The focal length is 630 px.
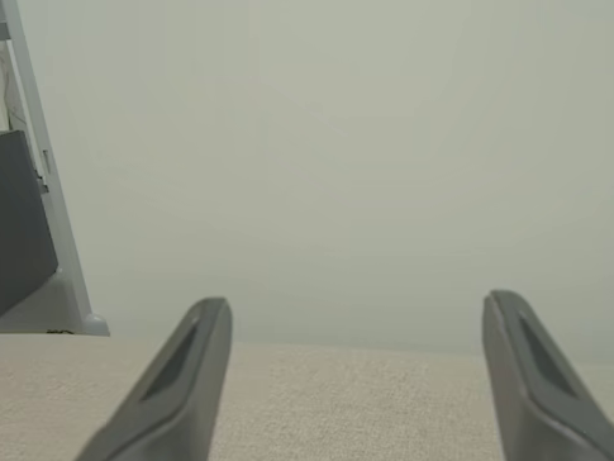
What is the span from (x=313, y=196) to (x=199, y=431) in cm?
73.1

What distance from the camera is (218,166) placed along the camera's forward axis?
849mm

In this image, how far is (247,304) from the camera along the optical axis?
0.90 metres

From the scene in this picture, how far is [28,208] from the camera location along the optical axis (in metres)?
1.98

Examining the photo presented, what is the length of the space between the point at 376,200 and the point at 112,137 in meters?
0.39

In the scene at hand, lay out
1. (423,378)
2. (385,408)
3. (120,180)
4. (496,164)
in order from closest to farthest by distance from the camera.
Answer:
(385,408) < (423,378) < (496,164) < (120,180)

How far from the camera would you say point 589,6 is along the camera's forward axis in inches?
25.01

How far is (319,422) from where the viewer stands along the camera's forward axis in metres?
0.41

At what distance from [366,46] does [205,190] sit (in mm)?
294

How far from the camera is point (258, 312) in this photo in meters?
0.90

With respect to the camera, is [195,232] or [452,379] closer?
[452,379]

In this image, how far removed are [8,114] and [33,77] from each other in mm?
2660

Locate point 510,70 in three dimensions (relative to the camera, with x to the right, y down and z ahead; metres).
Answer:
(0.223, -0.175, 0.681)

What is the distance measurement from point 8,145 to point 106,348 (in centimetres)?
152.8

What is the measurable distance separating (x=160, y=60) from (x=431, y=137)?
1.200 feet

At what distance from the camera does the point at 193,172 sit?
865mm

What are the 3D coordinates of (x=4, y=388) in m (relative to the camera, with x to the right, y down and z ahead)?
(-0.245, 0.129, 0.517)

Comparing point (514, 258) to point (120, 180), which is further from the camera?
point (120, 180)

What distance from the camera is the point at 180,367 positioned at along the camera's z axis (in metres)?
0.09

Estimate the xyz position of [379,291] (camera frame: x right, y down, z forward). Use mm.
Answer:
(95, 82, 817)

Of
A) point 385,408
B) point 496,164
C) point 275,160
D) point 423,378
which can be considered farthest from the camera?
point 275,160

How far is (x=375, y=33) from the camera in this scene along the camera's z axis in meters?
0.72

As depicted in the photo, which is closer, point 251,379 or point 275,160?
point 251,379
